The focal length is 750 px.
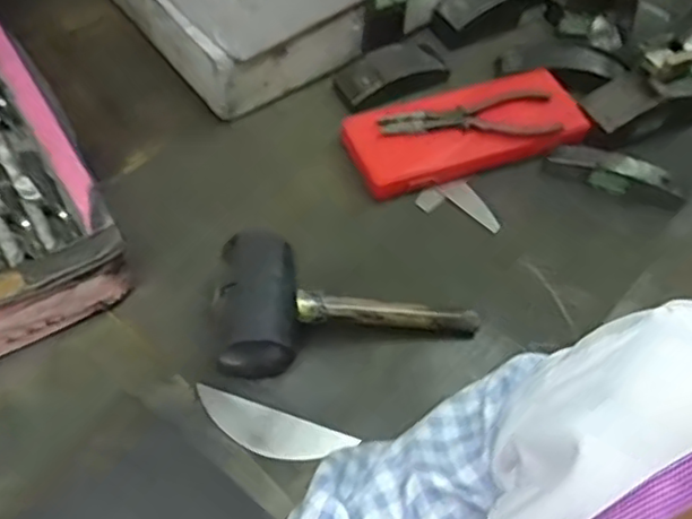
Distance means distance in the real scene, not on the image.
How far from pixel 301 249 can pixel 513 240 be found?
215 millimetres

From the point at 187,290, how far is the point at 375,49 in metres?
0.37

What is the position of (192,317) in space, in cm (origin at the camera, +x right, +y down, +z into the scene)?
(-13.9, 5.2, 66.7)

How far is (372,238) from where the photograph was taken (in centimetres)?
76.5

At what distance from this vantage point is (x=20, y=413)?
24.17 inches

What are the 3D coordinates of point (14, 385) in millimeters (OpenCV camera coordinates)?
(-289, 110, 630)

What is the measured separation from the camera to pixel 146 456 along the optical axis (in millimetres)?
605

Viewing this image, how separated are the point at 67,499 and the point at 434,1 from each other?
0.73m

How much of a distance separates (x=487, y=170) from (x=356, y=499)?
456mm

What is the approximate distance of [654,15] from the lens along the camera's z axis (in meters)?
1.02

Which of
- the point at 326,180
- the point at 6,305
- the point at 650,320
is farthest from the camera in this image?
the point at 326,180

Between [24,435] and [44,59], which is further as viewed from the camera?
[44,59]

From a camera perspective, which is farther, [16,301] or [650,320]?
[16,301]

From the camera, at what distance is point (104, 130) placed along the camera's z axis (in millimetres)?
827

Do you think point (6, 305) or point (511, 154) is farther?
point (511, 154)

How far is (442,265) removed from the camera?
75.5 cm

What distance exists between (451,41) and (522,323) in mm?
403

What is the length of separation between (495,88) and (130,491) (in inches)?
22.51

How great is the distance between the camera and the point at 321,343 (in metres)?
0.68

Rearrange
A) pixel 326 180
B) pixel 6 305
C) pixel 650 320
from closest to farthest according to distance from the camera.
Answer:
1. pixel 650 320
2. pixel 6 305
3. pixel 326 180

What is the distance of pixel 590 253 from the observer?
2.579 feet

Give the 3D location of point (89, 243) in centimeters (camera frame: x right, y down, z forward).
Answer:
(-21.6, -1.3, 61.4)

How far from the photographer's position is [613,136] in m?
0.83
